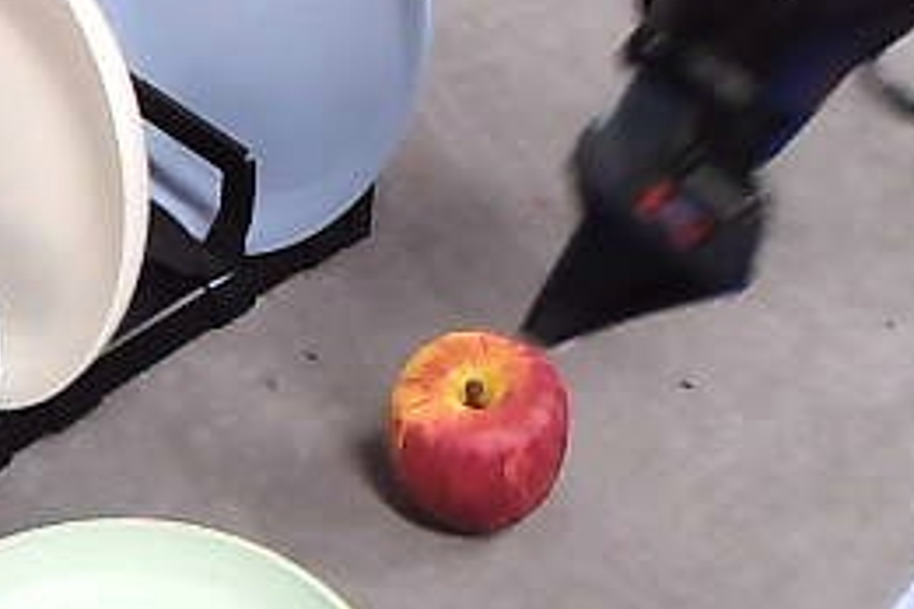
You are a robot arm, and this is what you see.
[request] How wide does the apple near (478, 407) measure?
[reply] 6.7 cm
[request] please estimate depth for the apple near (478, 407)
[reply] 60.4 cm
